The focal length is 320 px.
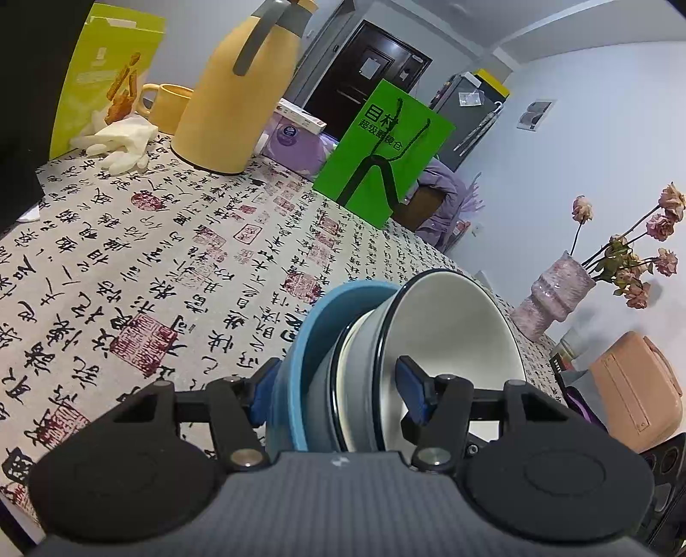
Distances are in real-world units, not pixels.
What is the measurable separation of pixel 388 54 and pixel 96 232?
4.959 m

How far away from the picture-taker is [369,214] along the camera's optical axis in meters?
0.670

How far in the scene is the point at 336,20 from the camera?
9.896 feet

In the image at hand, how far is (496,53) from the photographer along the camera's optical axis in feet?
8.956

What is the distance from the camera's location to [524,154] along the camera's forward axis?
6.165ft

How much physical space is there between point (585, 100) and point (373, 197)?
1.960 m

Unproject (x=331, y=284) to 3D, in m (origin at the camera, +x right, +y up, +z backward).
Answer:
(-0.013, 0.001, -0.410)

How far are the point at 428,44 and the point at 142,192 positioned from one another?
4970 millimetres

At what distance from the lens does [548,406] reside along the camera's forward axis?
74 mm

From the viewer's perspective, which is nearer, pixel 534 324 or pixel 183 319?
pixel 183 319

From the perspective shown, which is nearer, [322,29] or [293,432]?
[293,432]

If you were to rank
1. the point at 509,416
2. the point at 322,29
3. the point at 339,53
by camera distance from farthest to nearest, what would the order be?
1. the point at 339,53
2. the point at 322,29
3. the point at 509,416

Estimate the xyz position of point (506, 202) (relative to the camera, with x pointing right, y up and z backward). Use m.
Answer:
(1.087, 0.547, -1.864)

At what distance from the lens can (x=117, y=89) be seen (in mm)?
315

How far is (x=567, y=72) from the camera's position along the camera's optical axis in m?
1.658

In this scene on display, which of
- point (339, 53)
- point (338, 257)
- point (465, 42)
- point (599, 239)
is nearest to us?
point (338, 257)

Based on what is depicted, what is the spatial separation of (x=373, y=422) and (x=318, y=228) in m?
0.443

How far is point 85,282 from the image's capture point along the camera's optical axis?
0.655 ft

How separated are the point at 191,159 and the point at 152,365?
36.3 cm

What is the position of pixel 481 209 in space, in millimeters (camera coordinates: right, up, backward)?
(1012, 548, -2132)

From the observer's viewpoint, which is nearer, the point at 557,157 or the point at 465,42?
the point at 557,157

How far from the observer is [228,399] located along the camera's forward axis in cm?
8.4

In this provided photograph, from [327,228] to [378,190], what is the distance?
0.580 ft
